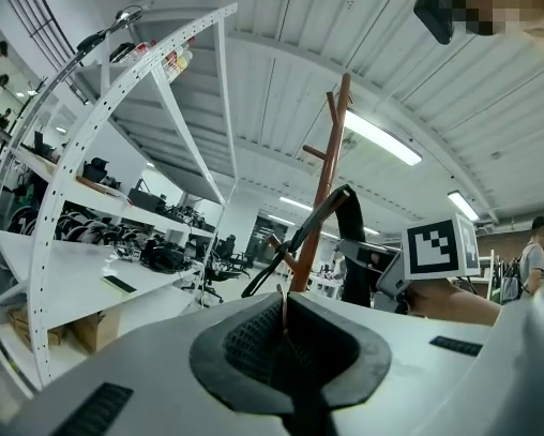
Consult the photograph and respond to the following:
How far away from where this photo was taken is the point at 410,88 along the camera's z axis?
1.051m

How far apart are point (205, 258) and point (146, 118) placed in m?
1.851

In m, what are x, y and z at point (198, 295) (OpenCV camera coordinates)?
(-1.107, 1.152, 2.200)

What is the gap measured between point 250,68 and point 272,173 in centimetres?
258.3

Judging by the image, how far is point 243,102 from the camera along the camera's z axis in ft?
6.884

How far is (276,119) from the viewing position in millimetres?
2284

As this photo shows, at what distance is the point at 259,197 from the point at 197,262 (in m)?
3.615

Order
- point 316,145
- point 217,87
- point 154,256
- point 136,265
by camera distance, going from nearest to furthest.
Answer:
point 217,87 < point 136,265 < point 154,256 < point 316,145

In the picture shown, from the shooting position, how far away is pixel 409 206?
3113 mm

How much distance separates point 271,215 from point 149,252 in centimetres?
405.2

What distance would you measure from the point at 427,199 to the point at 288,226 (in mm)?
3826

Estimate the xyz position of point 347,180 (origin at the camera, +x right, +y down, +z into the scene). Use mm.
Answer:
(1615, -810, 3206)

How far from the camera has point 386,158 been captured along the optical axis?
2163mm

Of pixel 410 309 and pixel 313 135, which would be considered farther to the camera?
pixel 313 135

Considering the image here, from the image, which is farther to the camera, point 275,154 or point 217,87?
point 275,154

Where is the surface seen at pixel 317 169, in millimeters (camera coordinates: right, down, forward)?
(891, -956, 3034)

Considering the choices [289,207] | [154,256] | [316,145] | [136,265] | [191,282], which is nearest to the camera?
[136,265]

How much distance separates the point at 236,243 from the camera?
202.75 inches

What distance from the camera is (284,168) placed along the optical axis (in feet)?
11.812

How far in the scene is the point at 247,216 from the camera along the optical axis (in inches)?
205.33

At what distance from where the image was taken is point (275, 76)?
5.129ft

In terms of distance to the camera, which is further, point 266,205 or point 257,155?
point 266,205

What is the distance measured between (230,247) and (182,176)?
13.093ft
